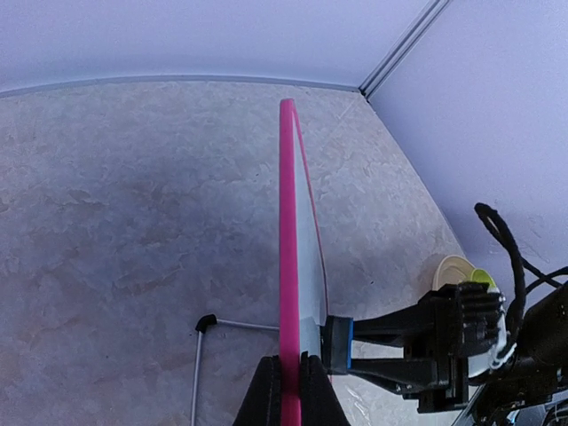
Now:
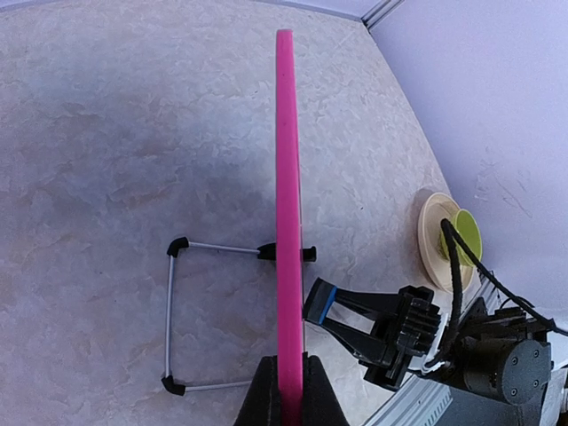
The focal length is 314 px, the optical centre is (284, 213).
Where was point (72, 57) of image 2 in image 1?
[77, 144]
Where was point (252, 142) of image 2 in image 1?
[255, 226]
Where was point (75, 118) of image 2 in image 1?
[81, 205]
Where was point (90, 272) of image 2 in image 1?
[97, 355]
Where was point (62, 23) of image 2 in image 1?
[68, 110]
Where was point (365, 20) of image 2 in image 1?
[362, 90]
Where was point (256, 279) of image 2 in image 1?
hidden
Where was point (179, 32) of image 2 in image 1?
[179, 118]
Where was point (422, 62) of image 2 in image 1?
[422, 124]
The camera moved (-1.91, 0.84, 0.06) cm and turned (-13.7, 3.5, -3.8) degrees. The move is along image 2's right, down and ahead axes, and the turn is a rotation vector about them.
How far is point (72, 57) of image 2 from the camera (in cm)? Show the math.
Same point in image 1: (77, 144)
Lens distortion: too large to triangulate
Estimated depth ≈ 28.8 cm
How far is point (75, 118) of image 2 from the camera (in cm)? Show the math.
Same point in image 1: (81, 205)
Lens distortion: too large to triangulate
Estimated depth ≈ 27.9 cm
